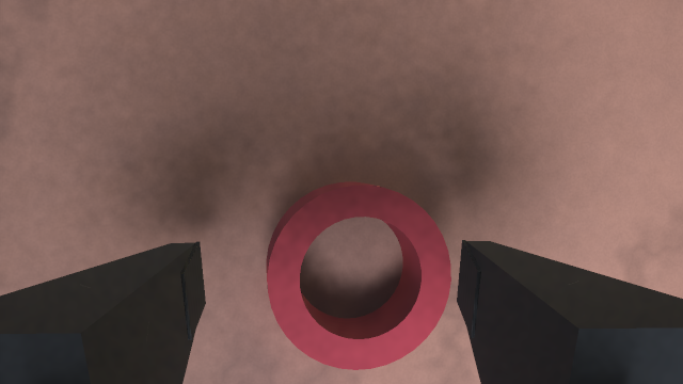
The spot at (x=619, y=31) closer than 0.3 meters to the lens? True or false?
true
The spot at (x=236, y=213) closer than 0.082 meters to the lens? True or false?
false
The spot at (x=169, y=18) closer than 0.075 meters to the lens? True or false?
false
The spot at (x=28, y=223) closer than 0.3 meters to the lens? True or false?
true
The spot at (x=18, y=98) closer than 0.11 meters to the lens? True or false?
false
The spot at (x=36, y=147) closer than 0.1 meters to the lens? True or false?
false
